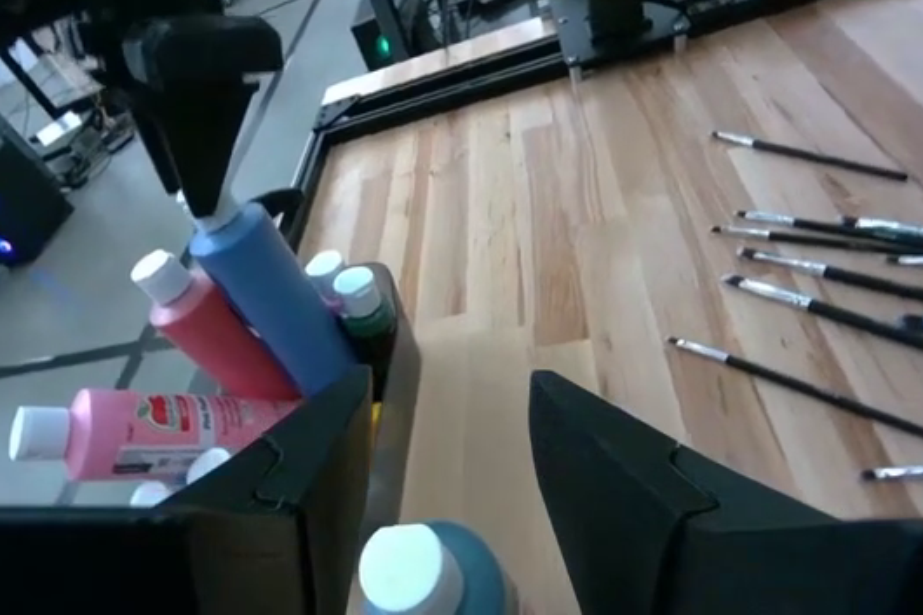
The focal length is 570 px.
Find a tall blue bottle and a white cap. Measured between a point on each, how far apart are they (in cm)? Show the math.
Tall blue bottle: pixel (242, 251), depth ≈ 31.2 cm
White cap: pixel (40, 424), depth ≈ 28.4 cm
Difference in the image plane ≈ 13.1 cm
Depth difference = 31.2 − 28.4 = 2.8 cm
Total distance = √(difference in the image plane² + depth difference²) = √(13.1² + 2.8²) = 13.4 cm
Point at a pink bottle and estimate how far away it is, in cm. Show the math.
Location: (126, 434)
Edge pixels: (151, 477), (152, 395)
Size in the image = √((152 − 151)² + (477 − 395)²) = 82 px
Real size ≈ 4.4 cm
Distance from the camera = focal length × real size / size in the image = 570 × 4.4 / 82 = 30.6 cm
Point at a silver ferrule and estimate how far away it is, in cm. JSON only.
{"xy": [702, 351], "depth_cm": 35.2}
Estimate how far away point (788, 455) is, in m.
0.297
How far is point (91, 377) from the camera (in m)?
2.087
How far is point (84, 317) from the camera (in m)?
2.414
